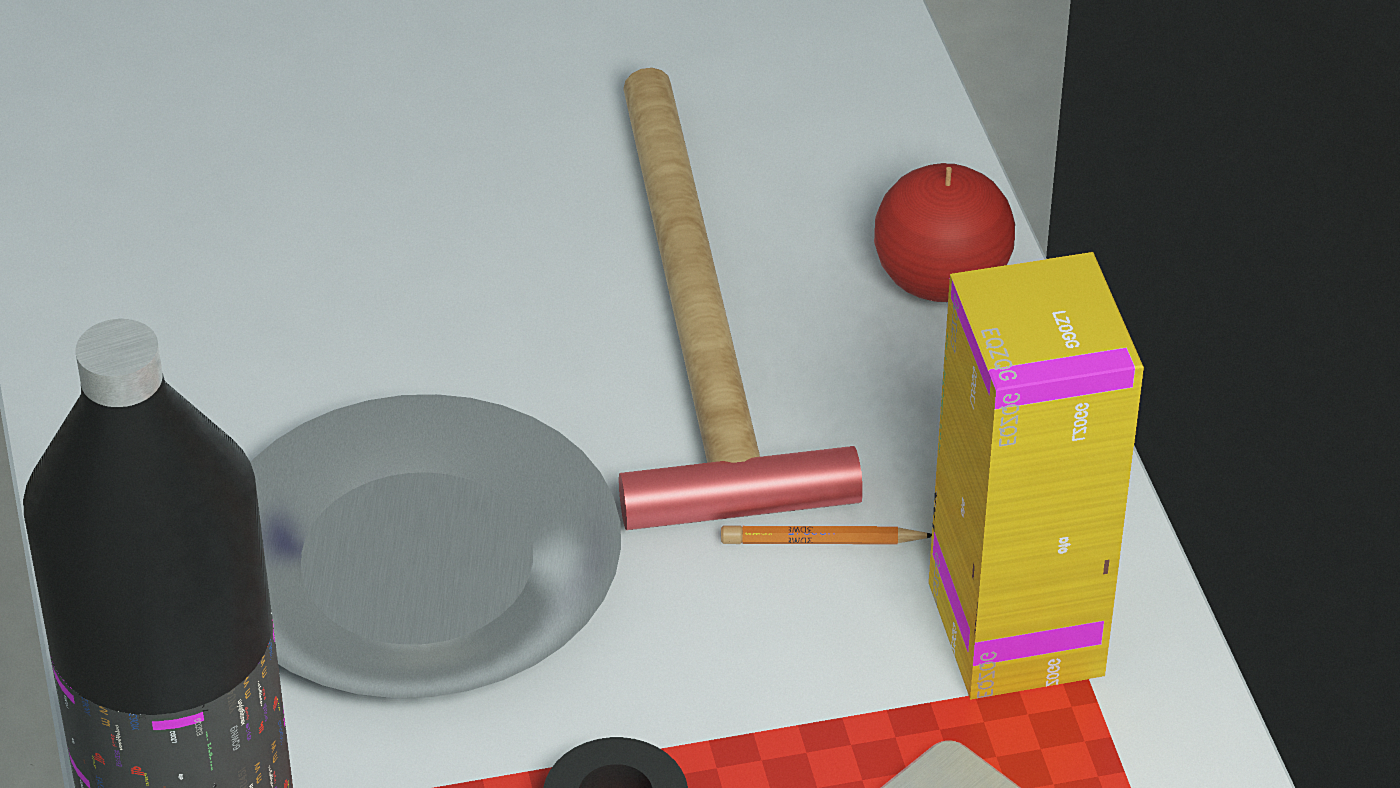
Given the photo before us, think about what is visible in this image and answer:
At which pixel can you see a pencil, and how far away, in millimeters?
[819, 534], 1685 millimeters

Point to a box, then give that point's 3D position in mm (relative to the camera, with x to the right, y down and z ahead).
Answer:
(1032, 472), at (138, 33, 1525)

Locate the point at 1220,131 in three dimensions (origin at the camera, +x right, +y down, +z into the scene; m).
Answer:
(0.301, -0.152, 2.118)

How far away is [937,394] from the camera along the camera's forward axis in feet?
5.77

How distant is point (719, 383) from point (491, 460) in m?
0.11

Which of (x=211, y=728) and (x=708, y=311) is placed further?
(x=708, y=311)

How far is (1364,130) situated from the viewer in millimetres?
1896

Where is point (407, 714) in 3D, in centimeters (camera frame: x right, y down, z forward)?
(-12.9, 14.1, 161.8)

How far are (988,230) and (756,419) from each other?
5.71 inches

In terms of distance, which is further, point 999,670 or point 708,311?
point 708,311

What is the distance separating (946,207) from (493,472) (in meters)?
0.25

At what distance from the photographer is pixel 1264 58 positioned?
2.02m

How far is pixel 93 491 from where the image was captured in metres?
1.35

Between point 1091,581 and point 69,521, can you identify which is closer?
point 69,521

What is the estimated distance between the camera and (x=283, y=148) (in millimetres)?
1883

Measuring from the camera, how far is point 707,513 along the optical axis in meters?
1.69

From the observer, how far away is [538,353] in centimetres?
177.8

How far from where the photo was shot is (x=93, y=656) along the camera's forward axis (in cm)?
139.8

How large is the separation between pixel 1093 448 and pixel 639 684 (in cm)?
24.3
